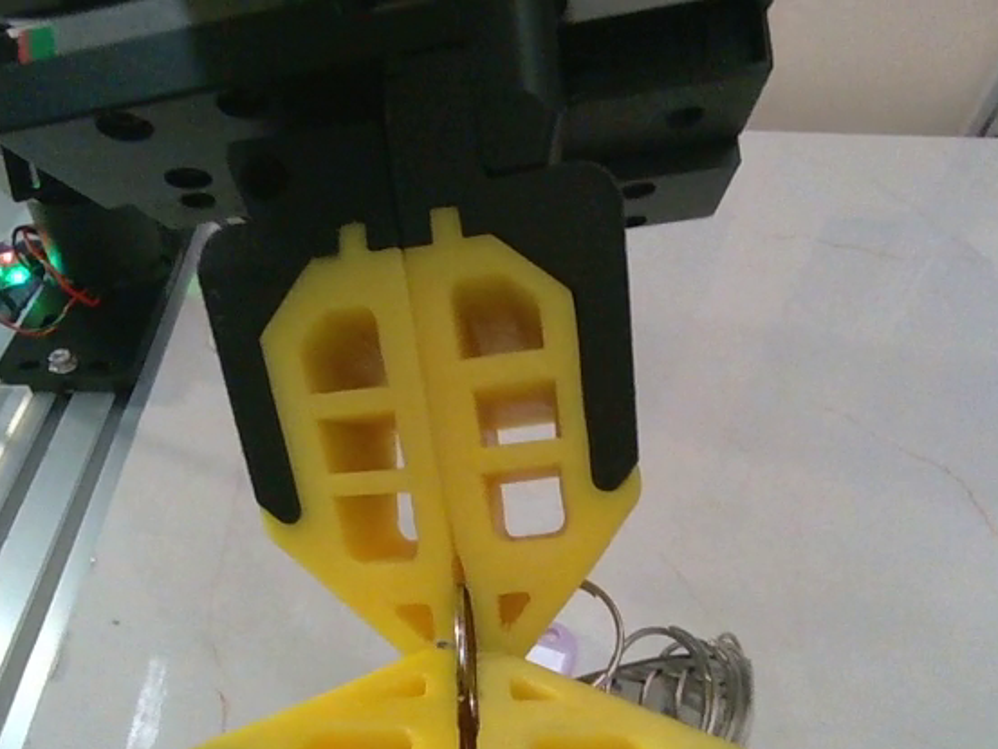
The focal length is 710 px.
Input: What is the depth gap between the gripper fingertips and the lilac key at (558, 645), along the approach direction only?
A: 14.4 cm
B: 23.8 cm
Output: A
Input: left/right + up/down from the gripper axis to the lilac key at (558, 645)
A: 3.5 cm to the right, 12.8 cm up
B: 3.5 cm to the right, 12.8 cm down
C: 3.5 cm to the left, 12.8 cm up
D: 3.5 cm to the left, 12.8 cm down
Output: B
